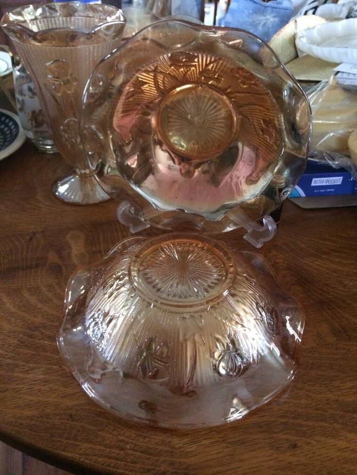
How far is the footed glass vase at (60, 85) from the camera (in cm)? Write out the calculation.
Edge pixels: (78, 2), (58, 199)
Real size ≈ 21.9 cm
Apparent size = √((78 - 58)² + (199 - 2)²) = 198 px
Focal length ≈ 430 px
Distance = focal length · real size / apparent size = 430 · 21.9 / 198 = 47.6 cm
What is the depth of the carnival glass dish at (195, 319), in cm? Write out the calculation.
Edge pixels: (59, 331), (303, 331)
Real size ≈ 20.4 cm
Apparent size = 303 - 59 = 244 px
Distance = focal length · real size / apparent size = 430 · 20.4 / 244 = 36.0 cm
